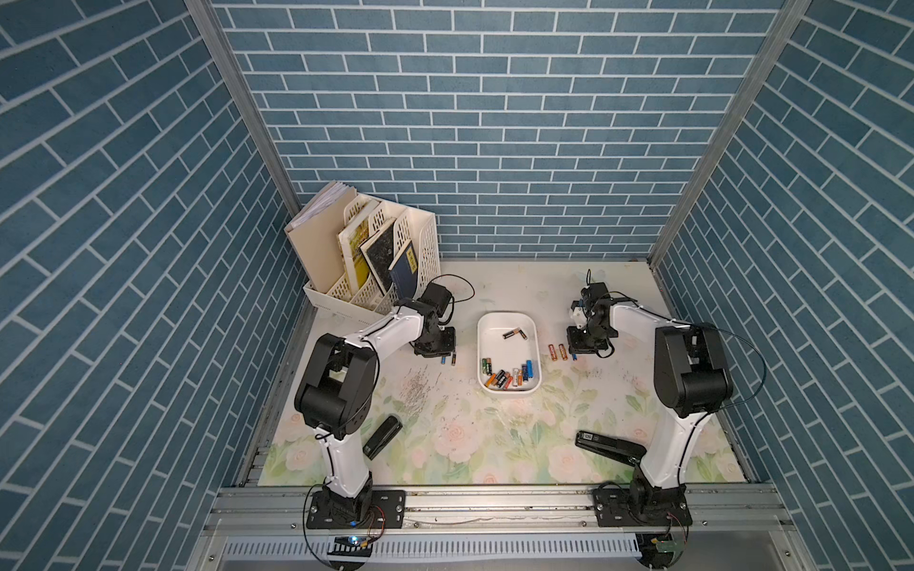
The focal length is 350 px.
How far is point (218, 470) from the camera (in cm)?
76.9
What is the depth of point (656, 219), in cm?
114.4
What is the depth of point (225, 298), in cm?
79.3
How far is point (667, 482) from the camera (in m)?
0.634
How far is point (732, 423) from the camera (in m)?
0.914
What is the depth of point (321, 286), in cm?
102.9
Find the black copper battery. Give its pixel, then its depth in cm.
(508, 334), 102.8 cm
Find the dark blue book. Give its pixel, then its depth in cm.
(405, 270), 105.5 cm
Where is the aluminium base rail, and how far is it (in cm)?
(232, 511), 76.0 cm
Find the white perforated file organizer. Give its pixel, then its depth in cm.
(389, 248), 101.8 cm
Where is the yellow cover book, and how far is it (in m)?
(356, 266), 0.996 m
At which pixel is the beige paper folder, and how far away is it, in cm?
(313, 230), 90.6 cm
